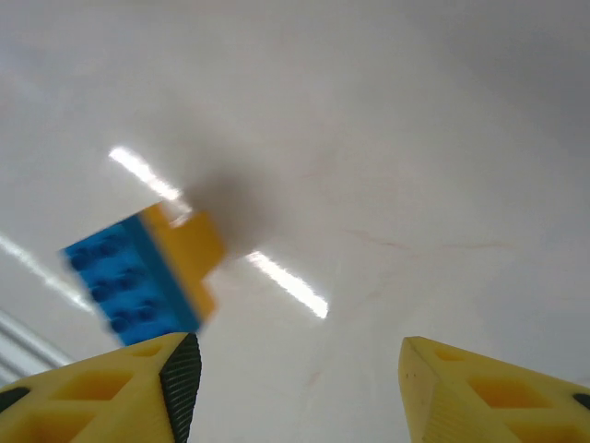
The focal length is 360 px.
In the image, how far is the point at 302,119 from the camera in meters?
0.198

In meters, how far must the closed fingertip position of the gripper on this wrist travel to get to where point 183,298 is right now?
0.091

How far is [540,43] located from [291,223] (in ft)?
0.504

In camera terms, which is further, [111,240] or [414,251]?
[414,251]

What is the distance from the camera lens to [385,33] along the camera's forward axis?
17.9 cm

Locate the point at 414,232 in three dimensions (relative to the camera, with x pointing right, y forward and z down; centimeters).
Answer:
(6.9, 20.7, 0.6)

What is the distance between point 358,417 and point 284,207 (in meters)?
0.158

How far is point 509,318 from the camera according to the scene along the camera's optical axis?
0.701 ft

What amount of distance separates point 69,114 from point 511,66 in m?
0.246

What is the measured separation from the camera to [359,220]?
8.25 inches

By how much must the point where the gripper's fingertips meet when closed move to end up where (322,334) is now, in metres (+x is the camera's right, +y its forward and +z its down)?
(0.018, 0.142, 0.040)

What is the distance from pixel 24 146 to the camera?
228 millimetres

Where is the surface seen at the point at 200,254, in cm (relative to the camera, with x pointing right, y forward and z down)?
(-5.1, 19.9, 1.8)

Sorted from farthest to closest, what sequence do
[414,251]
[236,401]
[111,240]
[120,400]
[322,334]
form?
[236,401] → [322,334] → [414,251] → [111,240] → [120,400]

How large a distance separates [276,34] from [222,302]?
0.538 feet

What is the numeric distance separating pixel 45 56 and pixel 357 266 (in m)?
0.220

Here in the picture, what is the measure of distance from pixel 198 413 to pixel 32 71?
0.256 meters

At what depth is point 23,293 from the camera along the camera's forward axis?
0.264 m

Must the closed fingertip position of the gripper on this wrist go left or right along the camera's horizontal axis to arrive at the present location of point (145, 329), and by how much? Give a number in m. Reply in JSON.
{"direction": "left", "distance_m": 0.067}

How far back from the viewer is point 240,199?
21.7cm

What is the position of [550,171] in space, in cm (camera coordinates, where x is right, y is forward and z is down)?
(13.4, 18.6, -2.6)

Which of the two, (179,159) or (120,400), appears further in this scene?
(179,159)

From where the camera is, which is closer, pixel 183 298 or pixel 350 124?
pixel 183 298

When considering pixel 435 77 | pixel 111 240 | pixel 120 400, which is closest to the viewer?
pixel 120 400

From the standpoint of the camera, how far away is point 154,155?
0.711 feet

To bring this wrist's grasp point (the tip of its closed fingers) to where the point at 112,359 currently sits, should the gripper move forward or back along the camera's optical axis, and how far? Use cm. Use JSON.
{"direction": "back", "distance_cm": 1.8}

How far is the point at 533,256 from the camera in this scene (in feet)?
0.658
